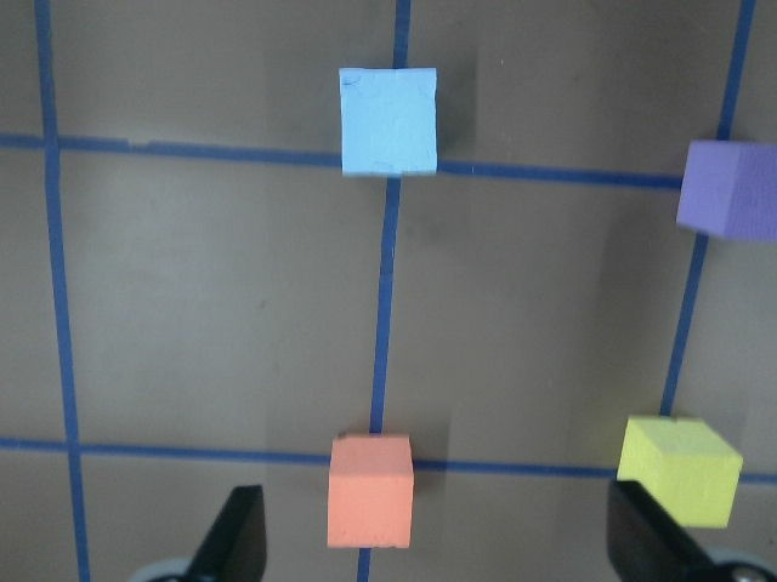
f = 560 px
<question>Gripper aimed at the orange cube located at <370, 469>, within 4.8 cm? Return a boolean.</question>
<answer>False</answer>
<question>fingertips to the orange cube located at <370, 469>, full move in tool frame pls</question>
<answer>2.7 cm left, 9.9 cm down, 24.0 cm forward</answer>
